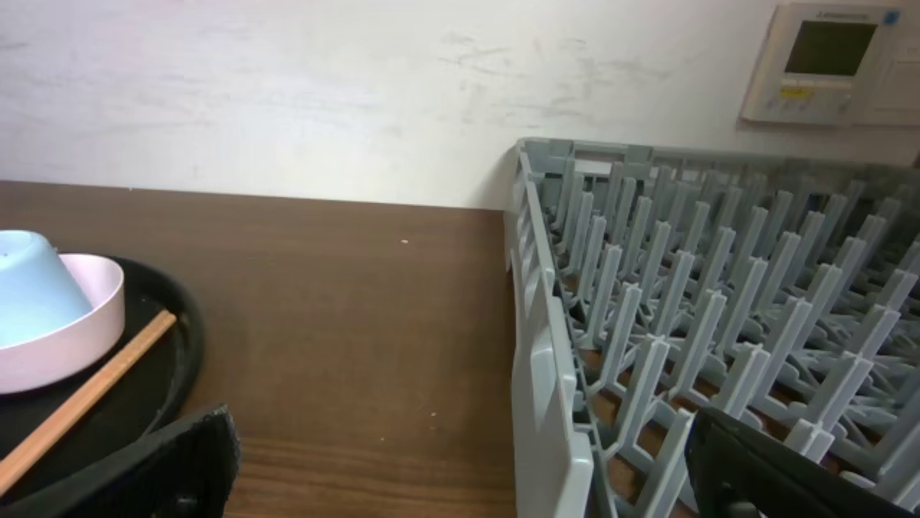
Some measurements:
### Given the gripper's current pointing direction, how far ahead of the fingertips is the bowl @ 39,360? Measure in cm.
17 centimeters

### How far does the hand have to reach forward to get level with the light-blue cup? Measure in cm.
19 centimeters

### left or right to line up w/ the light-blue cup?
left

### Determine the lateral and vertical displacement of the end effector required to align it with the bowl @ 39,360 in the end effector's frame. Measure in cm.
27 centimeters to the left, 11 centimeters down

